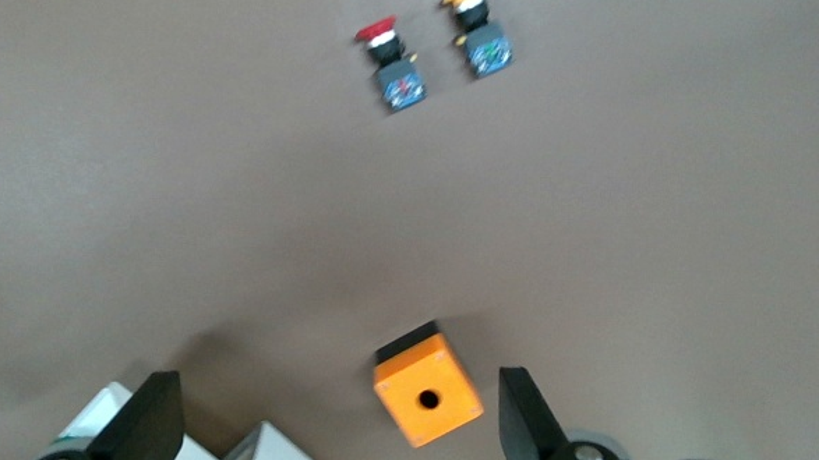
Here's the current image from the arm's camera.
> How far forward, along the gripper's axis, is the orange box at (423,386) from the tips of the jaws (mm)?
316
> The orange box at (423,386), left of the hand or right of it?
right
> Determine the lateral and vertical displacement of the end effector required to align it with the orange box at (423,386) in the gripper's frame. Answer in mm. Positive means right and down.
58, 166
